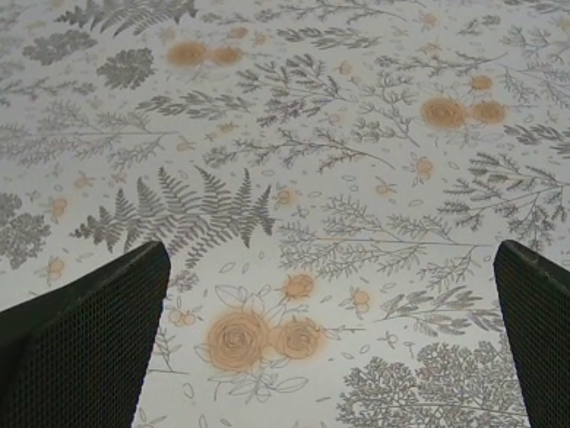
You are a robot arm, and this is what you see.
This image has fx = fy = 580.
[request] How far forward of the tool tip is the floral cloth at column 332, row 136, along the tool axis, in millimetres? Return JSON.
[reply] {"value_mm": 268}
